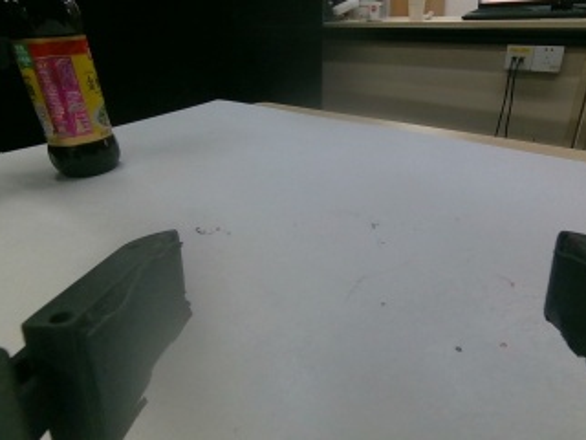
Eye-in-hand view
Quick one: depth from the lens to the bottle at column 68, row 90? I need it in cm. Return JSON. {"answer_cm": 38.9}
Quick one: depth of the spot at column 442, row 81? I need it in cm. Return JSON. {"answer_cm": 145.3}
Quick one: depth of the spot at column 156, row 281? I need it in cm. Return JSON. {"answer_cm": 7.8}
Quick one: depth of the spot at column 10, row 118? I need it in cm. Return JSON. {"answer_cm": 93.0}
